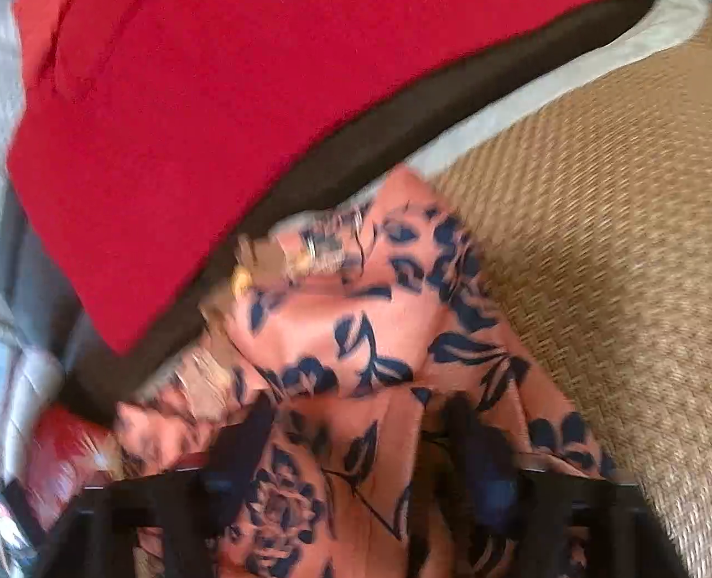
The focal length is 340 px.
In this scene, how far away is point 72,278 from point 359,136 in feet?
1.677

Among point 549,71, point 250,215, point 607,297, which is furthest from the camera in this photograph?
point 250,215

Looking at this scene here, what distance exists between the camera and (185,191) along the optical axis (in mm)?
340

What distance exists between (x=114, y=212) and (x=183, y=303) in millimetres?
163

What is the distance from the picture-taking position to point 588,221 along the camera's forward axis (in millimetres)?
159

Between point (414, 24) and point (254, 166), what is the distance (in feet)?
0.692

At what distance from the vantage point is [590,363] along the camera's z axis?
0.436ft

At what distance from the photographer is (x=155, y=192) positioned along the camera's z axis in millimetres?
344

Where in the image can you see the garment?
[363,411]

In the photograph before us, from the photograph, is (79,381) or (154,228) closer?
(154,228)

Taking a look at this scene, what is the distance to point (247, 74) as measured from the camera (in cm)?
27.5

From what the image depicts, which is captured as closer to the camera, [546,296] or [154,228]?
[546,296]

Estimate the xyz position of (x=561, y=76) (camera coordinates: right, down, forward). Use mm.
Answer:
(180, -188, 213)

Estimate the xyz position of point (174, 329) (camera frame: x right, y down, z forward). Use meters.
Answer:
(-0.262, 0.057, 0.438)

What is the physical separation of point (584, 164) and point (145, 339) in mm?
571

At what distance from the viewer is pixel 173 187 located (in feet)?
1.111

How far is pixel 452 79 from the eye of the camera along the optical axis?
25.8 centimetres

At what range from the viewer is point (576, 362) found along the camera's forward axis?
0.138m
